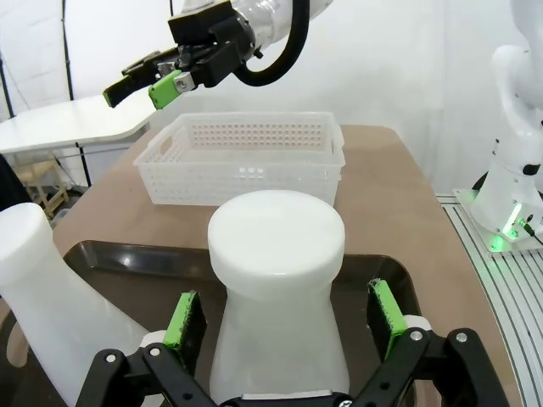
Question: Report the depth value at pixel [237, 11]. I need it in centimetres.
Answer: 32 centimetres

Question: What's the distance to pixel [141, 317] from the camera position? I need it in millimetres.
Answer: 278 millimetres

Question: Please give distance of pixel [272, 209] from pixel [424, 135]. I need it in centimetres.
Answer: 145 centimetres

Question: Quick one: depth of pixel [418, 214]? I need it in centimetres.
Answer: 41 centimetres

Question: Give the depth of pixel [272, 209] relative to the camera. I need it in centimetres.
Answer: 13 centimetres

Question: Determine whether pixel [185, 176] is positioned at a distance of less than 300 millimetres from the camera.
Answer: nope

